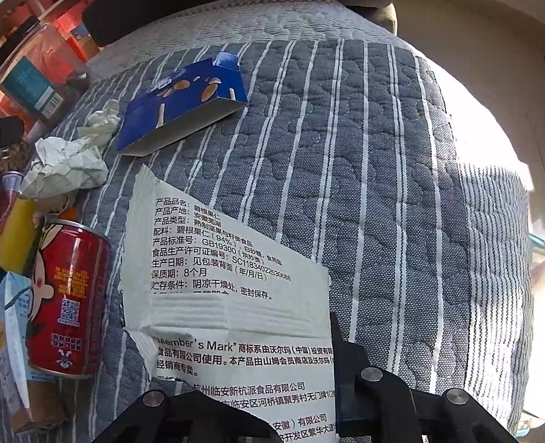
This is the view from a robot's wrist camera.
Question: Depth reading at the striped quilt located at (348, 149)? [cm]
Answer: 15.6 cm

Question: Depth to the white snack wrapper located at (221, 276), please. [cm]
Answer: 6.9 cm

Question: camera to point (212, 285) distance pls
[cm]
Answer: 6.6 cm

